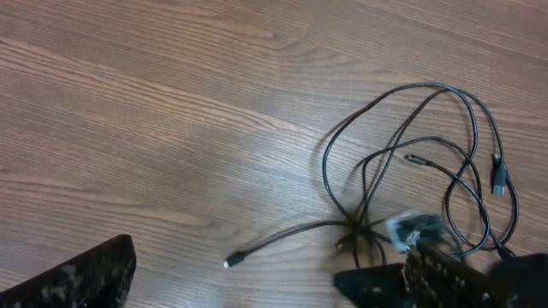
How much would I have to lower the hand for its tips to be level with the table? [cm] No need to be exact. around 29 cm
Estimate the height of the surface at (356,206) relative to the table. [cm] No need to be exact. around 0 cm
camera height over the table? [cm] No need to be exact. around 39 cm
